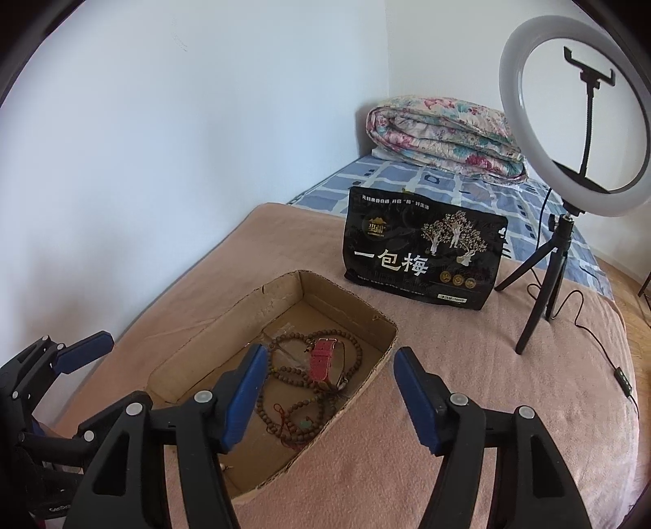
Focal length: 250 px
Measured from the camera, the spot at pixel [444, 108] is 71.4 centimeters away.
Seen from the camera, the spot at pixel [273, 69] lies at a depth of 44.0 centimeters.
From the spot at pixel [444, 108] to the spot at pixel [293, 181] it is 67.1 centimeters.
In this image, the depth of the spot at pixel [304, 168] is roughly 71.2 centimeters.
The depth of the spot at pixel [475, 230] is 29.6 centimeters.
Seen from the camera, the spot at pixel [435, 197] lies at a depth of 67.9 centimeters.
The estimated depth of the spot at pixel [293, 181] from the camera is 68.6 centimeters.
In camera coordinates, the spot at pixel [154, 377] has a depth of 22.0 centimeters.
